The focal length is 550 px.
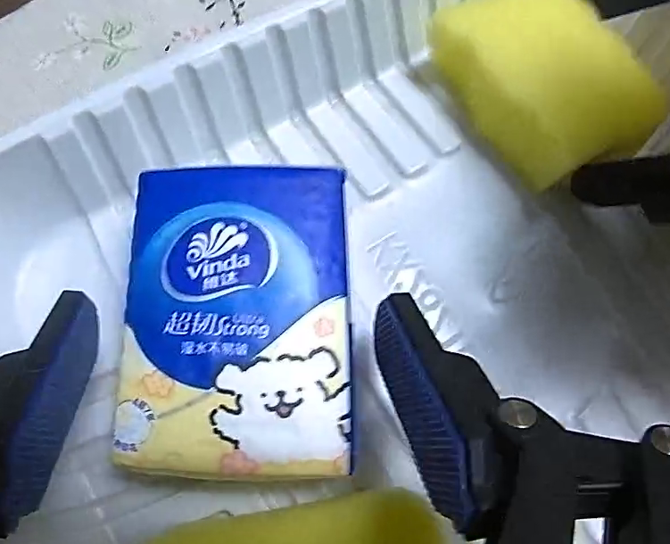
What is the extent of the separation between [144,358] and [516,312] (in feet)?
0.336

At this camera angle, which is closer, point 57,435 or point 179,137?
point 57,435

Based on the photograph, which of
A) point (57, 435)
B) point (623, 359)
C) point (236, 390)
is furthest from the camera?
point (623, 359)

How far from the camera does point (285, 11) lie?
5.96 inches

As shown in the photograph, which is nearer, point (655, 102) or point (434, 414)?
point (434, 414)

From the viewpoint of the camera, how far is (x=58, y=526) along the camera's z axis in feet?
0.404

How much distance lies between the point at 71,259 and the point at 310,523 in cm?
10.2

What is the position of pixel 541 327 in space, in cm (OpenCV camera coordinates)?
(6.1, 1.8, 15.4)

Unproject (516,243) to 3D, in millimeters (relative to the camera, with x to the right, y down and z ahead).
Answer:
(56, -7, 163)

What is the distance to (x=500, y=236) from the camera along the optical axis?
0.164 meters

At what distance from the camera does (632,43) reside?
189 mm

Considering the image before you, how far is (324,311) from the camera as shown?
12.5 centimetres

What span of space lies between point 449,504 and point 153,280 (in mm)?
81

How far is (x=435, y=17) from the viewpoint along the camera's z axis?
0.546ft

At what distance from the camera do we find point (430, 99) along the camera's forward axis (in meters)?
0.179

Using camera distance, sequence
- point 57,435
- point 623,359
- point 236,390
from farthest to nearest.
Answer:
point 623,359 → point 236,390 → point 57,435

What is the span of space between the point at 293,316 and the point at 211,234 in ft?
0.090

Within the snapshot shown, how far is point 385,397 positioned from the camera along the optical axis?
14.4 centimetres

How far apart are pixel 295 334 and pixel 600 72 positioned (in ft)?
0.413

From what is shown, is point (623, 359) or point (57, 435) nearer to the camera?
point (57, 435)

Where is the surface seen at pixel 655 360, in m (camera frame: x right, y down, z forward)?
(0.102, 0.032, 0.152)

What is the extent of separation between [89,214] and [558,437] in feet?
0.459

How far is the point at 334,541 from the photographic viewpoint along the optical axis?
0.108 meters
